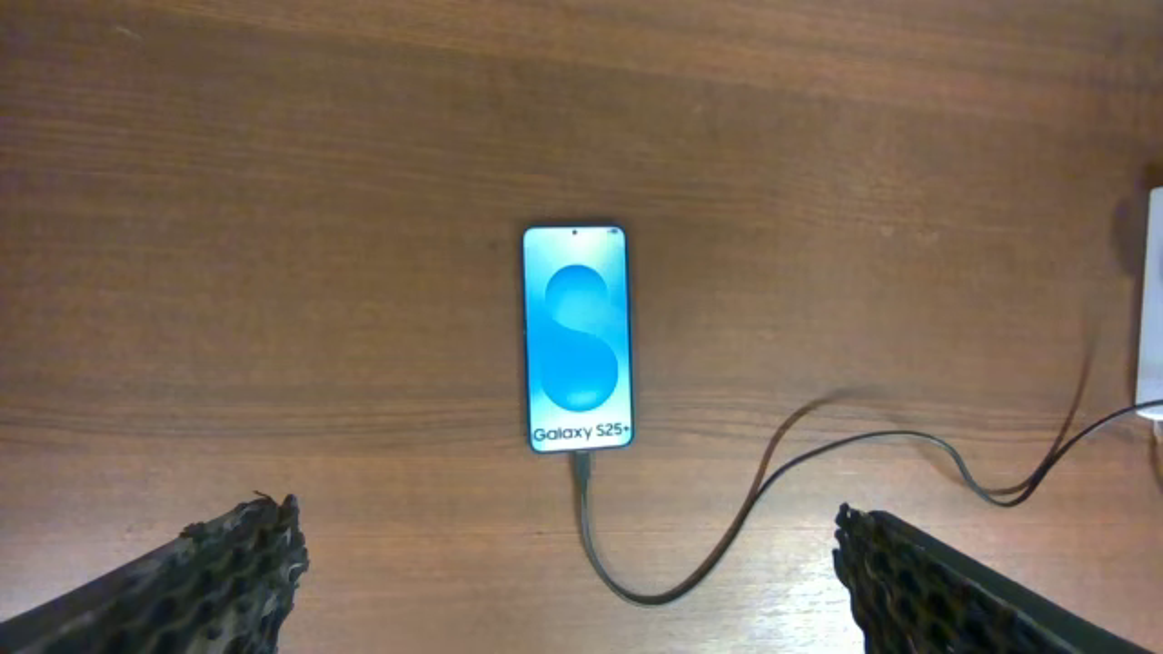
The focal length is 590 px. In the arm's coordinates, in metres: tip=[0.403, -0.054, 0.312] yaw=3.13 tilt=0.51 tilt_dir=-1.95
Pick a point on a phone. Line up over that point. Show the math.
Phone: pixel (578, 384)
Going straight down, the gripper lands at: (489, 382)
Error right in the image ≈ 0.062 m
Error up in the image ≈ -0.001 m
Image right, in the arm's axes = (cos(yaw), sin(yaw)) = (cos(3.13), sin(3.13)) = (-1.000, 0.012)
Image up, in the arm's axes = (-sin(yaw), cos(yaw)) = (-0.012, -1.000)
Move = error right × image right + error up × image up = 0.062 × (-1.000, 0.012) + (-0.001) × (-0.012, -1.000) = (-0.062, 0.002) m
Goal = tip + move = (0.403, -0.054) + (-0.062, 0.002) = (0.341, -0.052) m
Length of the move = √((-0.062)² + 0.002²) = 0.062 m
Lined up to begin with (within 0.02 m)? 0.062 ≥ 0.02, so no
